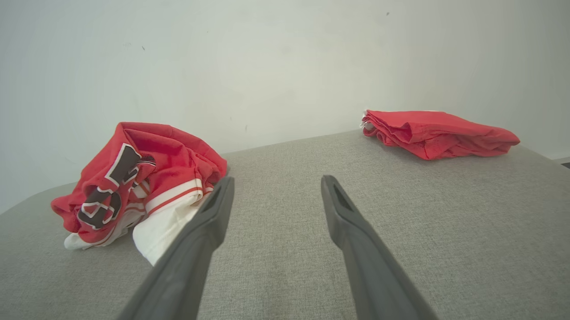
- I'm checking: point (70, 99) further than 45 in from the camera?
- No
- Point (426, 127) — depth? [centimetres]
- Approximately 26.1 cm.
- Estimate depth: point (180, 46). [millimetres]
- It's about 508 mm away.
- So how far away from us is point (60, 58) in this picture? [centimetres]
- 51.4 cm, roughly.
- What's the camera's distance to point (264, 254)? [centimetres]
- 21.2 cm from the camera.
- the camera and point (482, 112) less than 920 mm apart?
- Yes
